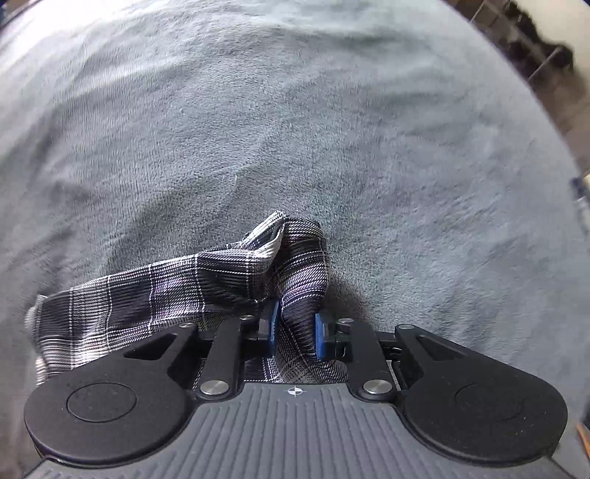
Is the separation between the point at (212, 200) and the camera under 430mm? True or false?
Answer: true
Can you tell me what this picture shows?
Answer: A dark checked cloth with thin white lines is bunched up on a grey-blue fabric surface, with a black gripper in the foreground.
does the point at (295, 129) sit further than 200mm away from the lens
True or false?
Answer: true
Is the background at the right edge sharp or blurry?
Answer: Blurry.
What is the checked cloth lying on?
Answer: It is lying on a grey-blue fabric surface.
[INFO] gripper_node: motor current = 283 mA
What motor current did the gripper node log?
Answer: The gripper node logged a motor current of 283 mA.
